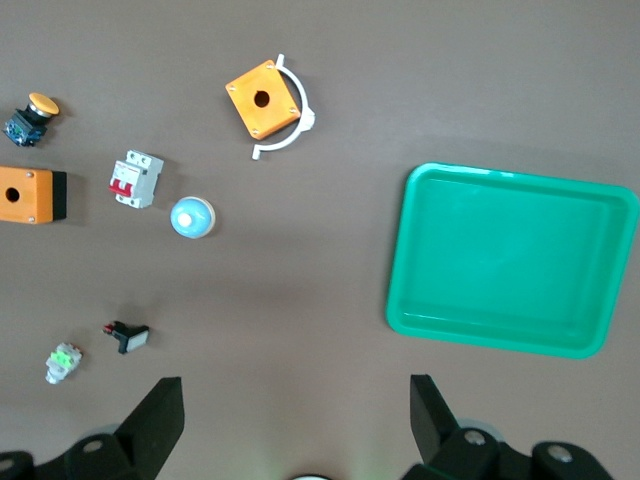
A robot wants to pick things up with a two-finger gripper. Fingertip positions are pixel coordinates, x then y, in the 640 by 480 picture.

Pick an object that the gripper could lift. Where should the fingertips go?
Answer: [[239, 119], [295, 87]]

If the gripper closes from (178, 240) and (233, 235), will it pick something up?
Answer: No

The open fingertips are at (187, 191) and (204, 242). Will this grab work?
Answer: Yes

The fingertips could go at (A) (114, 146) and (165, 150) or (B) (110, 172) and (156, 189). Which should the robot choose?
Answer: B

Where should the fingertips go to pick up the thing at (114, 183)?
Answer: [[107, 174], [159, 185]]

